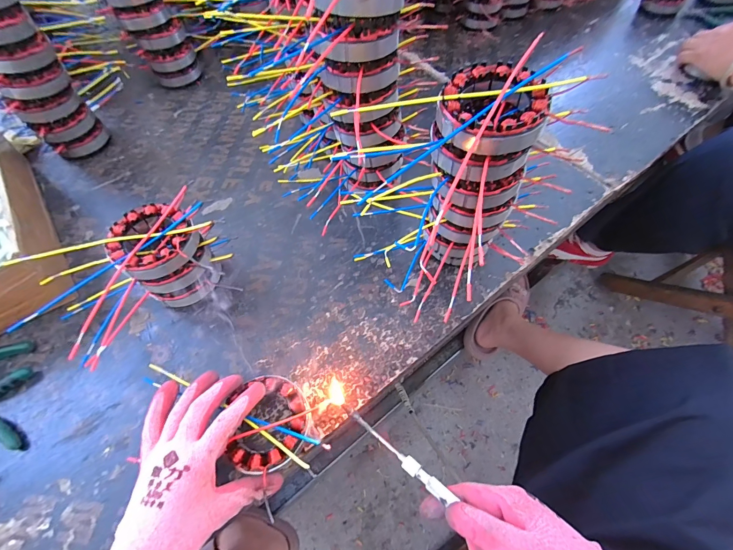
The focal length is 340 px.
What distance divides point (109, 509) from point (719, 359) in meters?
0.678

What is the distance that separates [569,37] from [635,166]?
41.8 centimetres

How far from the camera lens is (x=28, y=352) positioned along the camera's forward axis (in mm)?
405

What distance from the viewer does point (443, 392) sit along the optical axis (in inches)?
35.50

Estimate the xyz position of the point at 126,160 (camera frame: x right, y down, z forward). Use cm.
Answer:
(-39.4, -18.8, 57.4)

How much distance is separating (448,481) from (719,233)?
0.724m

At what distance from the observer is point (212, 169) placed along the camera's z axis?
0.564 metres

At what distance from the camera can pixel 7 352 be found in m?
0.402

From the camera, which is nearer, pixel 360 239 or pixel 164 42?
pixel 360 239

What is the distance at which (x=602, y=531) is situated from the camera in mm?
387

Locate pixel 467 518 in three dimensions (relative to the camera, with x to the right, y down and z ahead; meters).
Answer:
(0.078, 0.188, 0.265)

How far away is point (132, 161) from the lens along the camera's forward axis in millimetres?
573

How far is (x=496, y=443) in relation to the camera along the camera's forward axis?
838 mm

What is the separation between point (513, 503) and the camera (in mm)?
266

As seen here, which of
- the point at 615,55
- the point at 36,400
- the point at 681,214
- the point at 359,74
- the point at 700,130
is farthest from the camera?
the point at 700,130

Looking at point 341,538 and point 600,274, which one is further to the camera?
point 600,274

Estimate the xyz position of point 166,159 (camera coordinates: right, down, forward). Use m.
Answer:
(-0.329, -0.189, 0.573)

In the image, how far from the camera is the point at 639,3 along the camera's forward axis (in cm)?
77.3

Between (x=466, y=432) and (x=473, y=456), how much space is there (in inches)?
2.13

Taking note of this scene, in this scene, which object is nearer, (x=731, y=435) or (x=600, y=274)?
(x=731, y=435)

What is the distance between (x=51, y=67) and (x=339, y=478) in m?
0.916

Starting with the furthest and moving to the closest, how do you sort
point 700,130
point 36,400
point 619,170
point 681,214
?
point 700,130
point 681,214
point 619,170
point 36,400

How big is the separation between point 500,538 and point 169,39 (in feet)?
2.750
